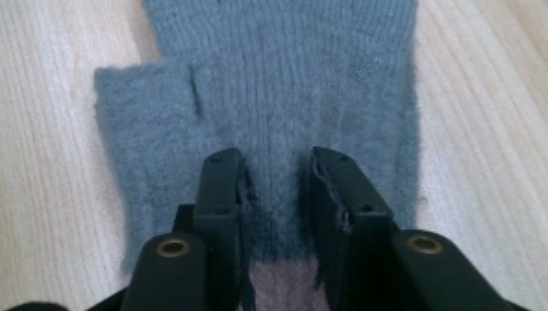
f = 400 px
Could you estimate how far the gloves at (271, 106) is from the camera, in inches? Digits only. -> 4.3
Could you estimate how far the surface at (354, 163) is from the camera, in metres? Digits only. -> 0.091
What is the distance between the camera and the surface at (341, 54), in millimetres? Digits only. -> 122
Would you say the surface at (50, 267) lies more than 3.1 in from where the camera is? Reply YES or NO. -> YES
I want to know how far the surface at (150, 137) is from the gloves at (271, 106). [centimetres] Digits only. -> 3.5
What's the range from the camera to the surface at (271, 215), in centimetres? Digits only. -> 10.2
